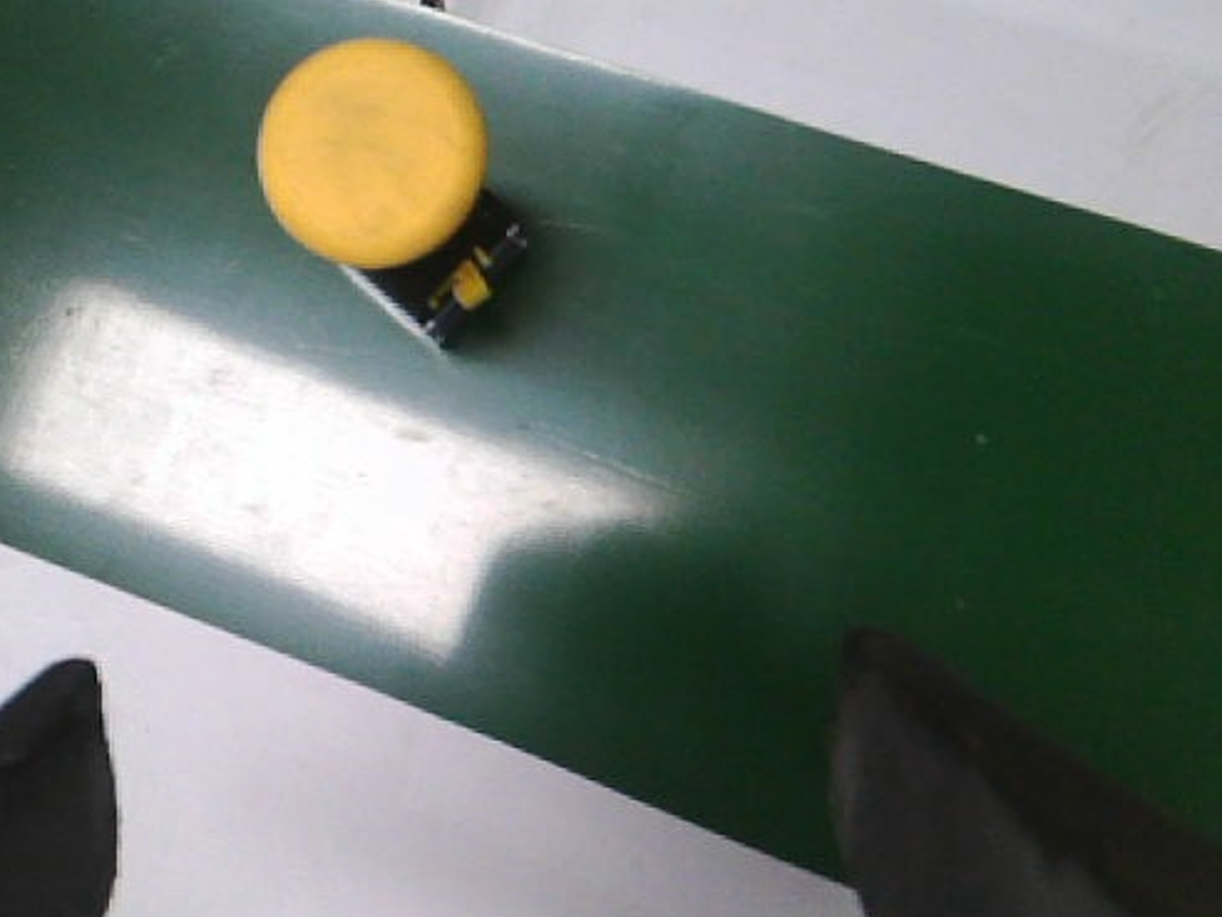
### If the green conveyor belt at pixel (801,386) started tipping sideways toward the yellow button at pixel (376,135), which side of the green conveyor belt at pixel (801,386), right or left as the camera sees it, would need a brace?
Left

### If you crop this photo from the top edge downward, is the yellow button at pixel (376,135) the last of the two to be cut away, compared with the green conveyor belt at pixel (801,386)?
No

### If the green conveyor belt at pixel (801,386) were mistakenly moved to exactly where the yellow button at pixel (376,135) is, would it shift to the right or left?
Left

